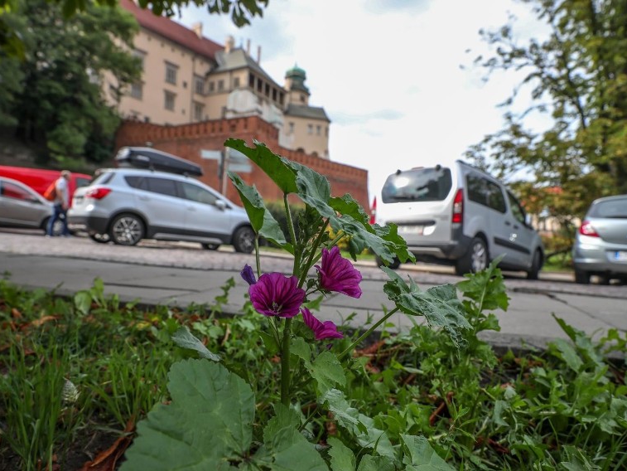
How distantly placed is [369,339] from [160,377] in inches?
33.8

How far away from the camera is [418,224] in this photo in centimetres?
720

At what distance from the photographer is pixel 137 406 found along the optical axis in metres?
1.06

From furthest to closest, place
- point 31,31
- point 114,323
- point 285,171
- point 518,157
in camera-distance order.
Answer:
point 31,31, point 518,157, point 114,323, point 285,171

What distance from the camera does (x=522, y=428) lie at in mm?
1109

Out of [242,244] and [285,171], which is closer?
[285,171]

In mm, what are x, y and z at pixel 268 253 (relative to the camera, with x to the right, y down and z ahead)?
(-1099, 439, 10675)

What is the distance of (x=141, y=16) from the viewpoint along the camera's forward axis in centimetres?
4264

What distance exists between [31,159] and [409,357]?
32982mm

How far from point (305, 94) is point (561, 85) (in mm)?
50286

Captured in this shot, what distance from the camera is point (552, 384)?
4.16 ft

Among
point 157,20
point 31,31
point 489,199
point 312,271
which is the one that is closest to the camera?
point 312,271

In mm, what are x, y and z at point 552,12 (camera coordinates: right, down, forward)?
(8617, -8004, 15683)

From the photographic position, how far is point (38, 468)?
0.86 m

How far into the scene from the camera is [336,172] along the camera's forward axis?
33.4 meters

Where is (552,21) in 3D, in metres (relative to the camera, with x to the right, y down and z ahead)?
(8.69, -7.80, 15.87)

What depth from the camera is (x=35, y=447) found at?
35.5 inches

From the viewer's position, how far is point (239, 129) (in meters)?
26.1

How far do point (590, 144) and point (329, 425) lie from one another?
45.3 ft

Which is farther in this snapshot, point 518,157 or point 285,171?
point 518,157

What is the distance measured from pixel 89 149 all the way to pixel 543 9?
93.1ft

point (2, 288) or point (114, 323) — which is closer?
point (114, 323)

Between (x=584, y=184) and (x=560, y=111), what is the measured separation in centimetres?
378
